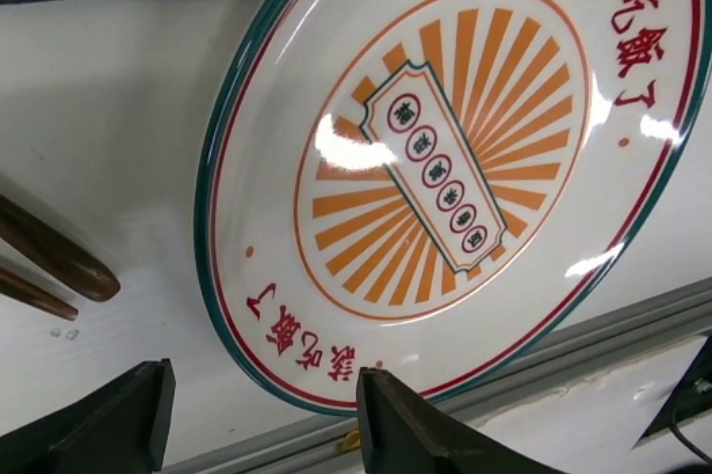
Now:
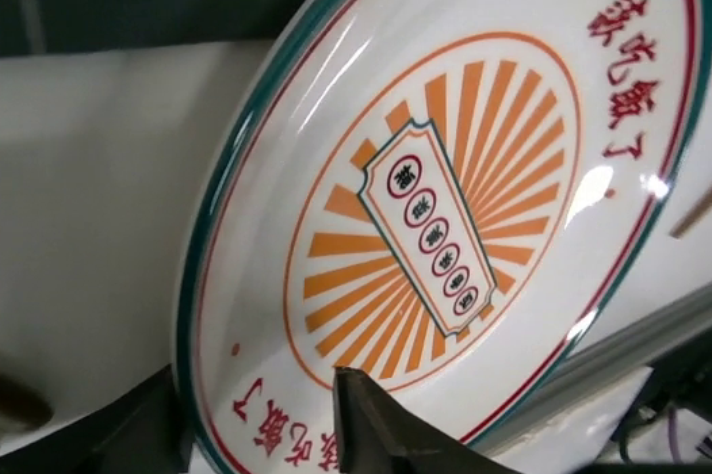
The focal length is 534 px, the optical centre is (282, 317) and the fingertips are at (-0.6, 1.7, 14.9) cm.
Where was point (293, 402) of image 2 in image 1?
[304, 312]
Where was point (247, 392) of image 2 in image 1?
[260, 292]
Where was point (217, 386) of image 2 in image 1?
[232, 279]
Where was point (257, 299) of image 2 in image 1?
[269, 213]
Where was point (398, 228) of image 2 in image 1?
[400, 160]
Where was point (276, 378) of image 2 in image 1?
[289, 287]
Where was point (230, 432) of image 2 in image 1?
[244, 324]
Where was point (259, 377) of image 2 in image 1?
[272, 282]
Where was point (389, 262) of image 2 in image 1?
[393, 192]
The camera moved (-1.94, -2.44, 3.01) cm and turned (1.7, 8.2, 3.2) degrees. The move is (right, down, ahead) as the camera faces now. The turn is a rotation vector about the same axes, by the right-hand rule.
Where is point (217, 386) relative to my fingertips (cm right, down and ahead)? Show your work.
Same point in image 1: (232, 279)
Lens distortion: small
Corrected for the turn = (232, 279) rotated by (-1.7, -8.2, -3.2) degrees = (152, 299)
Parallax in y = 299 - 386 = -87 px
Pixels from centre = 299 - 317 = -18 px
Depth = (focal length · move down - pixels from centre · move ahead) / parallax = (534 · (-2.44) - (-18) · 3.01) / (-87) = (-1302.96 - (-54.18)) / (-87) = -1248.78 / (-87) = 14.4 cm
Right of the camera = (x - centre x) · depth / focal length = (217 - 282) · 14.4 / 534 = -1.8 cm
Down from the camera = (y - centre y) · depth / focal length = (386 - 317) · 14.4 / 534 = 1.9 cm
From the fingertips = (right, down, depth) - fingertips = (-1.8, 1.9, 14.4) - (-0.6, 1.7, 14.9) = (-1.2, 0.2, -0.5) cm
Between the fingers? yes
